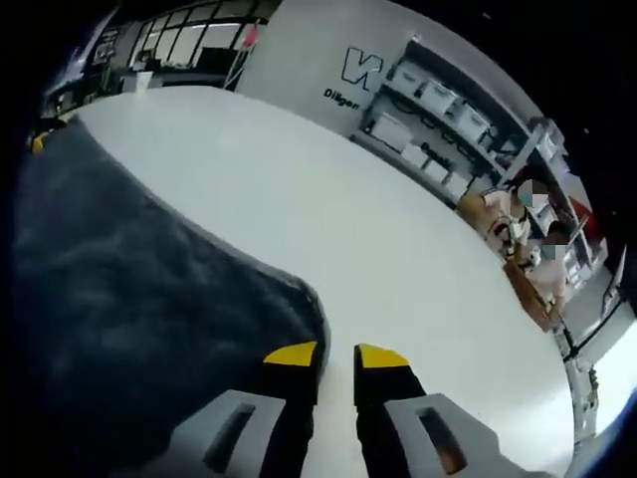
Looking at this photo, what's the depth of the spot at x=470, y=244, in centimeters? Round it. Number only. 57
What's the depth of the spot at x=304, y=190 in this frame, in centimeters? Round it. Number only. 28
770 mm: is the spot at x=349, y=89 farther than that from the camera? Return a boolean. True
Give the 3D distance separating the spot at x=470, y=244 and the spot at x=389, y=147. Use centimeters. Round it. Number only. 153
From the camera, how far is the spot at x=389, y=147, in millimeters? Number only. 1772
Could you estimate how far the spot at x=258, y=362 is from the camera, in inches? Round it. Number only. 4
